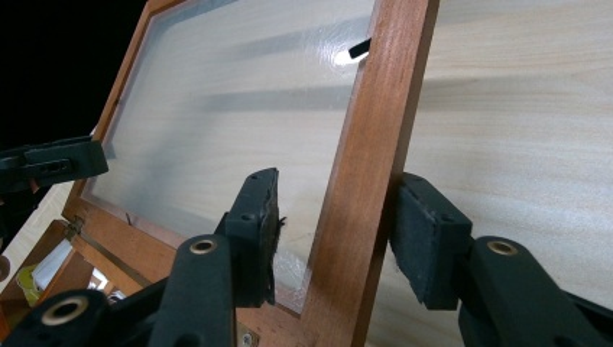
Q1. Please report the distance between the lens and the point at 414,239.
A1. 79 mm

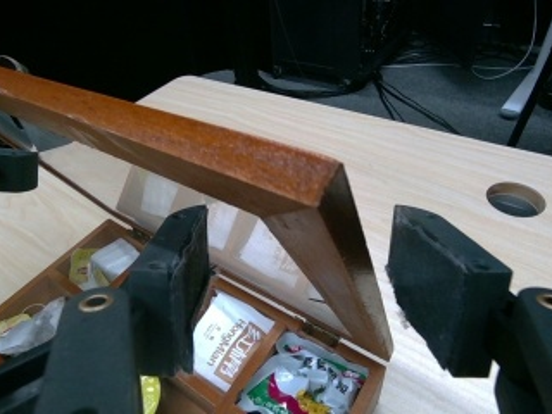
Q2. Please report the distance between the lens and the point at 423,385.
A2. 253 mm

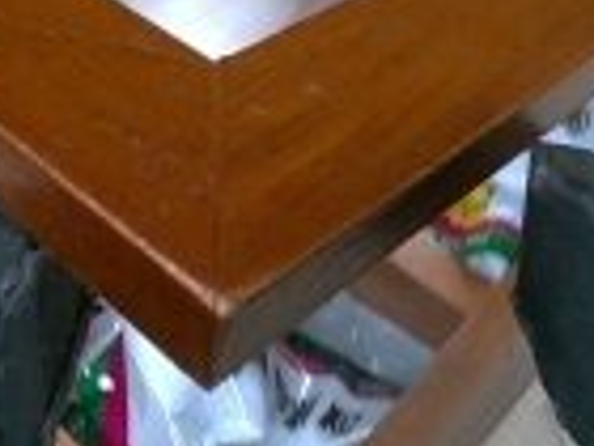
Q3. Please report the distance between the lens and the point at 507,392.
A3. 175 mm

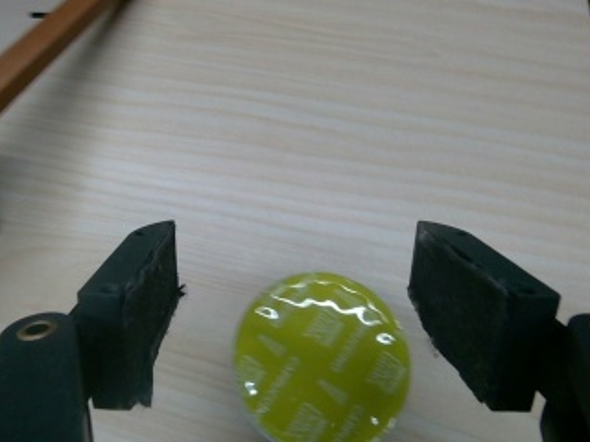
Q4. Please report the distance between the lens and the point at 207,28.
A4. 240 mm

